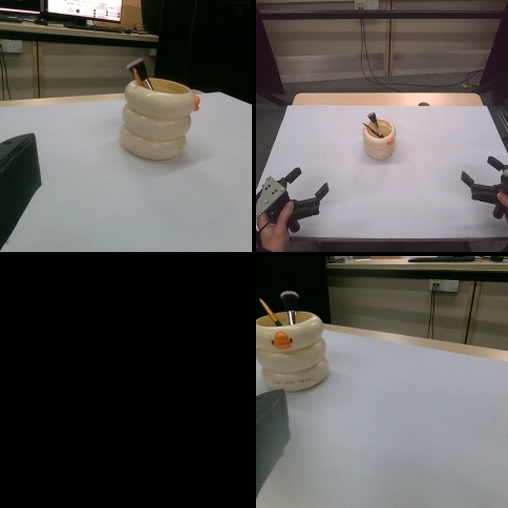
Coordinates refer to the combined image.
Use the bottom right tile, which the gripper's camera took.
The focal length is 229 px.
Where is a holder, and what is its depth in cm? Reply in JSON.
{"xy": [293, 350], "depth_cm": 30.7}
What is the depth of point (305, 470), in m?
0.221
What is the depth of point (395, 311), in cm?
163.3
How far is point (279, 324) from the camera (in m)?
0.345
